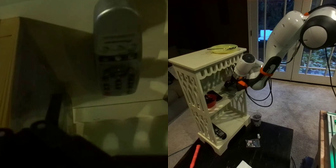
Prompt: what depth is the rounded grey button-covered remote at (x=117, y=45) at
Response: 198 mm

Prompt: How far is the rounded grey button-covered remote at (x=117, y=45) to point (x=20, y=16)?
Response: 88 mm

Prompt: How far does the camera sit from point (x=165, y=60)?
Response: 259 mm

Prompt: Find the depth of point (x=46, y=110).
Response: 241 mm

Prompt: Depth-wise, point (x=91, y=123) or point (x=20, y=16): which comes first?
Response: point (x=20, y=16)

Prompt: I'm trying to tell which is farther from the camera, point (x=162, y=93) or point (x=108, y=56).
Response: point (x=162, y=93)

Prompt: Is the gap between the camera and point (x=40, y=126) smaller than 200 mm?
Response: yep

